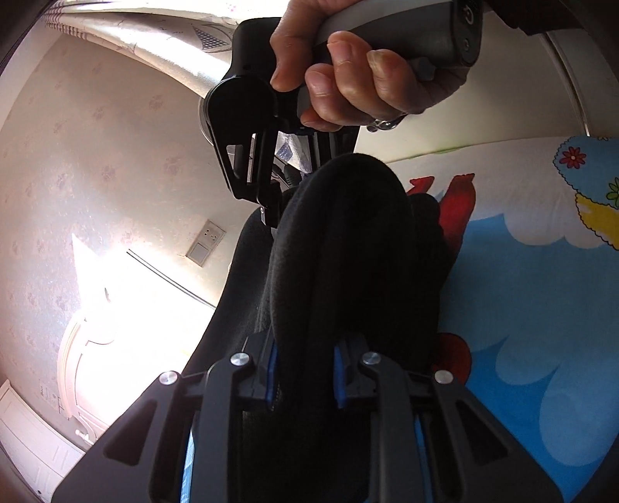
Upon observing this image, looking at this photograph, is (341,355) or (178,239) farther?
(178,239)

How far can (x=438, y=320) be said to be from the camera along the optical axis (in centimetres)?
11.9

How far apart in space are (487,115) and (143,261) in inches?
40.79

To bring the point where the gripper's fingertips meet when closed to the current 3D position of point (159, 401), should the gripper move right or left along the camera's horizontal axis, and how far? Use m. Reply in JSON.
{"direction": "left", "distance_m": 0.045}

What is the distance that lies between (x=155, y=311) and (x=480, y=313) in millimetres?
1058

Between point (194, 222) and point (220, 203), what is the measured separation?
126mm

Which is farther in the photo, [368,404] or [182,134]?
[182,134]

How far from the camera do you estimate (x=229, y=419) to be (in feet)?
0.158

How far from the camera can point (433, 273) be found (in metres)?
0.127

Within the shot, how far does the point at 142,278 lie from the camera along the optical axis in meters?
0.802

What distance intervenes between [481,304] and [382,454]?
100mm

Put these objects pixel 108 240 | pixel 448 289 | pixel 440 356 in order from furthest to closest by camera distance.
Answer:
pixel 108 240 > pixel 448 289 > pixel 440 356

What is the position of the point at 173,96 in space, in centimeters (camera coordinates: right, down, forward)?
(-56.7, -67.0, 72.5)

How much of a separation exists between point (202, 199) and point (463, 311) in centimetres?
91.6

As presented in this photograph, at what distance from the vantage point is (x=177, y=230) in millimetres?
830

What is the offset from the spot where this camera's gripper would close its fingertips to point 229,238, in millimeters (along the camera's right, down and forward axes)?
(-306, -100, 762)

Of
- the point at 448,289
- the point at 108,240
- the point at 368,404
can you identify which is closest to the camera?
the point at 368,404

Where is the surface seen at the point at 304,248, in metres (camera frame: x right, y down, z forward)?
(-0.001, -0.002, 0.085)

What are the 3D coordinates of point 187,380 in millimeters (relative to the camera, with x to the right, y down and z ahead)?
(-42, 43, 67)

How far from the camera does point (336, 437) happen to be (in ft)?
0.245

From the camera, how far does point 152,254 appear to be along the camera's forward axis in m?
0.812

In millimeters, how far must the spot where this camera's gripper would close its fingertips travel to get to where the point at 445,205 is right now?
137

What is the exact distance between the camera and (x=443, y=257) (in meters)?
0.132

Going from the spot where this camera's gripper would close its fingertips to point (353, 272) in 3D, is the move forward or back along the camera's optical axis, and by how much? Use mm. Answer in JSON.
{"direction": "back", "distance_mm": 36}

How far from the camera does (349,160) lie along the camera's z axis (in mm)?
97

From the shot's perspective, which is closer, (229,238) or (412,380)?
(412,380)

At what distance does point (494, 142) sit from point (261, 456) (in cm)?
25.6
